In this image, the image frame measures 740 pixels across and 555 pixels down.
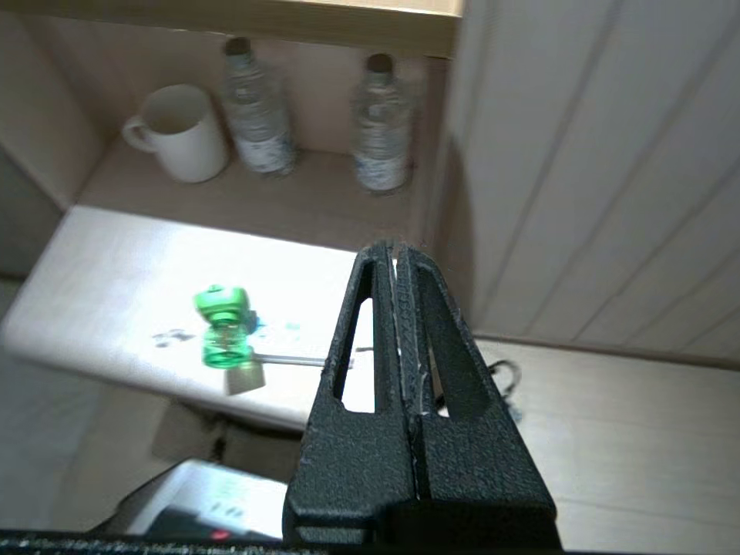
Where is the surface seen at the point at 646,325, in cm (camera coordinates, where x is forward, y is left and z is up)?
(110.0, -59.5, -10.3)

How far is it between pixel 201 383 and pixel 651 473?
3.746 ft

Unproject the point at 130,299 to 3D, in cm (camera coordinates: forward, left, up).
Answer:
(59.5, 29.4, -2.6)

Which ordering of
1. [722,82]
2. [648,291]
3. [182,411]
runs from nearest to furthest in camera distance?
[722,82]
[648,291]
[182,411]

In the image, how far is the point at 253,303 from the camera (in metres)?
0.581

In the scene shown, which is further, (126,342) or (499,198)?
(499,198)

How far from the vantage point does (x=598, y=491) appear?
120.4cm

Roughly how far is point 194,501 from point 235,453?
25.1cm

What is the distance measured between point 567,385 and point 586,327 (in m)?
0.222

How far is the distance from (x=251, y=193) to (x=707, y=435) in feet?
4.095

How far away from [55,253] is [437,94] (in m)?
0.517

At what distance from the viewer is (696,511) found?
1176 millimetres

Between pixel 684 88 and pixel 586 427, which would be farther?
pixel 586 427

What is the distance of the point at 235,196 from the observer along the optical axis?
2.181 ft

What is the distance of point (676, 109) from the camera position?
596 mm

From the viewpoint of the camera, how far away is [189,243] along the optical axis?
629mm

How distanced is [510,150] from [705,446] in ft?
3.362

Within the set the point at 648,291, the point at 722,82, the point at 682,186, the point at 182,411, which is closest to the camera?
the point at 722,82

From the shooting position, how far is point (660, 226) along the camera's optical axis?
31.04 inches

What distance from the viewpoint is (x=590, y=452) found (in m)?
1.242

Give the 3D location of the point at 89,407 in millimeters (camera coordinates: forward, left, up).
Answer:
(1270, 738, -339)

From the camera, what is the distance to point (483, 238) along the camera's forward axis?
2.927ft
